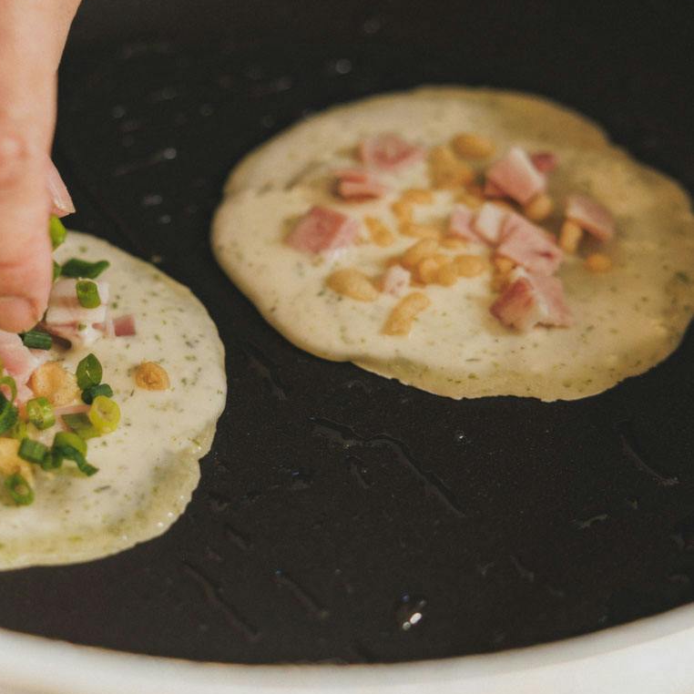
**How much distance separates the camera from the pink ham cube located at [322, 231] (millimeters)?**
The camera is 418 millimeters from the pink ham cube located at [322, 231].

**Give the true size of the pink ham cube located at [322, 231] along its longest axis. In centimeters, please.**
Around 1.7 centimeters long.

